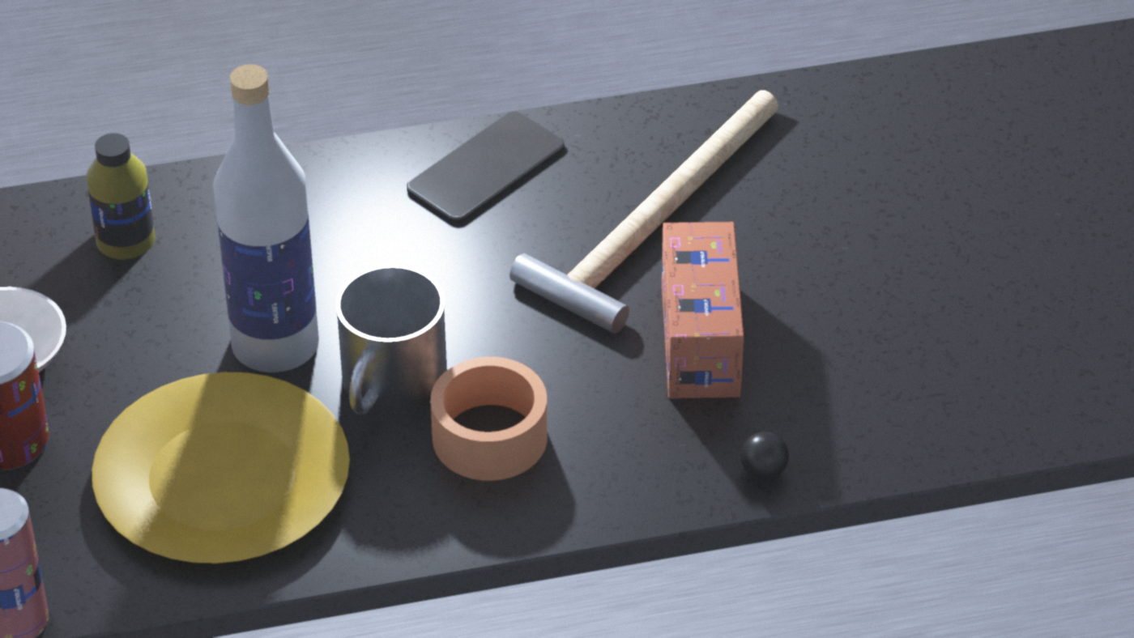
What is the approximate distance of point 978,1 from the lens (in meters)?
4.298

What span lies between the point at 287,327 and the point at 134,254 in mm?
208

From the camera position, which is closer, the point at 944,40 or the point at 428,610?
the point at 428,610

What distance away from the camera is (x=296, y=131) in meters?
4.109

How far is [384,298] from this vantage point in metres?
2.625

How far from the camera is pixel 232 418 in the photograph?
2.591 meters

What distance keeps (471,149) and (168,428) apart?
42.5cm

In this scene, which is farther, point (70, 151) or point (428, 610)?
point (70, 151)

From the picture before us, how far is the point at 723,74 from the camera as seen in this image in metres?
4.190

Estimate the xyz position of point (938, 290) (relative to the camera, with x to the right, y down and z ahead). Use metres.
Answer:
(0.326, -0.025, 2.704)

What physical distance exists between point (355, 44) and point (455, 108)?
0.642 ft

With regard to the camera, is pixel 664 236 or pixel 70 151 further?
pixel 70 151

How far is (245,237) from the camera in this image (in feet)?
8.282

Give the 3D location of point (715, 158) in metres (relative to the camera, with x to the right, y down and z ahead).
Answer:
(0.135, -0.146, 2.795)

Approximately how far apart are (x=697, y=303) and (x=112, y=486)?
20.04 inches

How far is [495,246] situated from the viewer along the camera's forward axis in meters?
2.745

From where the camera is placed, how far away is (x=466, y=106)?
163.16 inches

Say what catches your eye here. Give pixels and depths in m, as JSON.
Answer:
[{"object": "plate", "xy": [220, 467], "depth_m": 2.554}, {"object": "bottle", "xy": [264, 236], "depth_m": 2.522}]
